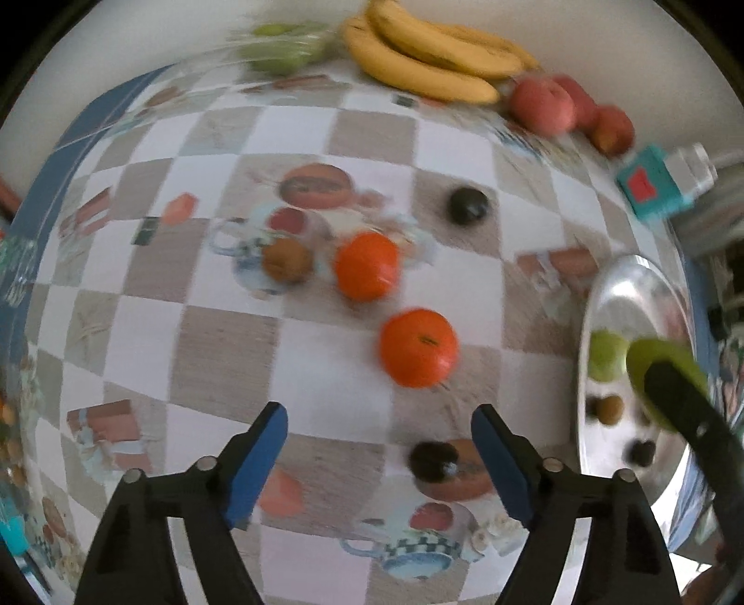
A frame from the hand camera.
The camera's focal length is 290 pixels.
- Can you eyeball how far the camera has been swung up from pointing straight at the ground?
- Approx. 17 degrees
